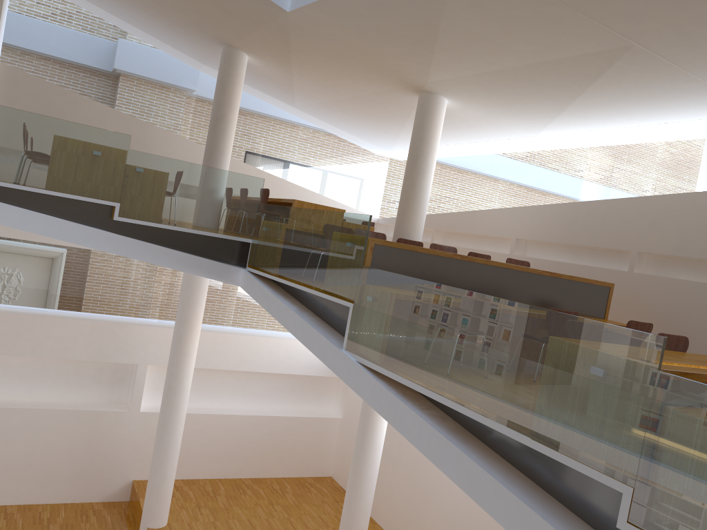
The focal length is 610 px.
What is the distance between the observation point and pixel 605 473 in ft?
10.4

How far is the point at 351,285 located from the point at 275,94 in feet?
24.5

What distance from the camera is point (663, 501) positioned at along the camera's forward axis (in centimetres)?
291

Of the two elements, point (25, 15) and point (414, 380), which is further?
point (25, 15)

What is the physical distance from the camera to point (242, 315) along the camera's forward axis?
41.2 ft

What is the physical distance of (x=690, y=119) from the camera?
712 cm

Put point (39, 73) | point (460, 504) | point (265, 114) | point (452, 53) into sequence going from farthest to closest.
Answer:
point (265, 114), point (39, 73), point (460, 504), point (452, 53)

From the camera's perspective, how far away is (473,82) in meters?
7.91

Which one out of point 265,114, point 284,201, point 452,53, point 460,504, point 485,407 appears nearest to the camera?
point 485,407

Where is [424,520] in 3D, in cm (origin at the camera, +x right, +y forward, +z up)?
(122, 1049, -438)

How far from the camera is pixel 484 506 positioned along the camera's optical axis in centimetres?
379

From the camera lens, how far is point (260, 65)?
1024 centimetres

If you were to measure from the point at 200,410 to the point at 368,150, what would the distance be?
652cm

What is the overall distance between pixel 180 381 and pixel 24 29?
254 inches

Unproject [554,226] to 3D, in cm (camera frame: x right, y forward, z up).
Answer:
(290, 883, 55)

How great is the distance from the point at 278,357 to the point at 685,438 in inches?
411

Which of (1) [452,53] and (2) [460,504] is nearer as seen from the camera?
(1) [452,53]

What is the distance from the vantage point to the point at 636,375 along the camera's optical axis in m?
3.11

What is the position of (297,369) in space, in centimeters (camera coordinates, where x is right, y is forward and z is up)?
(-119, 1298, -222)

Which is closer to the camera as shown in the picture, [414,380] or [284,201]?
[414,380]

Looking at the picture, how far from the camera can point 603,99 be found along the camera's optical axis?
7.17 m

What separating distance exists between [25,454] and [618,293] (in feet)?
33.1

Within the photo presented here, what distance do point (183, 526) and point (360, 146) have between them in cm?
817
